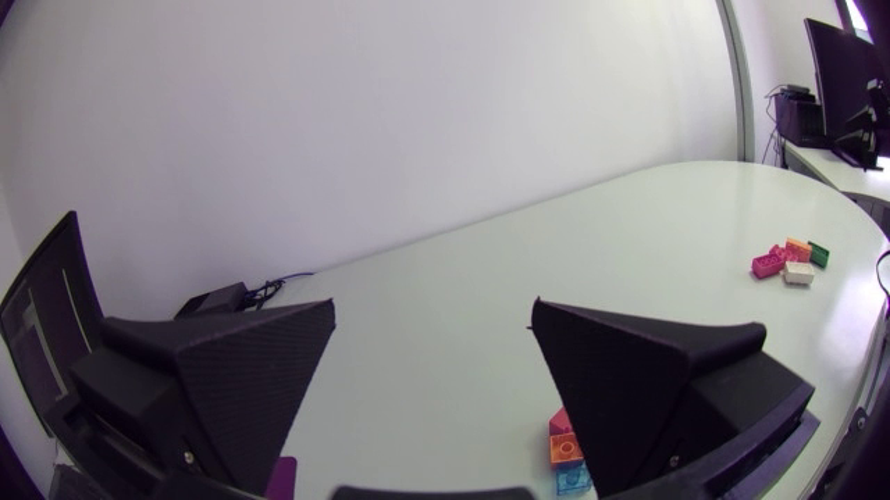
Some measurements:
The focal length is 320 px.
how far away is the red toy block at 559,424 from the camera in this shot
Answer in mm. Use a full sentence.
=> The red toy block at 559,424 sits 239 mm from the camera.
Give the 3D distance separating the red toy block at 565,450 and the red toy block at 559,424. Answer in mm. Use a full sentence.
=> The distance separating the red toy block at 565,450 and the red toy block at 559,424 is roughly 29 mm.
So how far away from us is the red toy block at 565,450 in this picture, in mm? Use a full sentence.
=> Measured from the camera, the red toy block at 565,450 is 220 mm away.
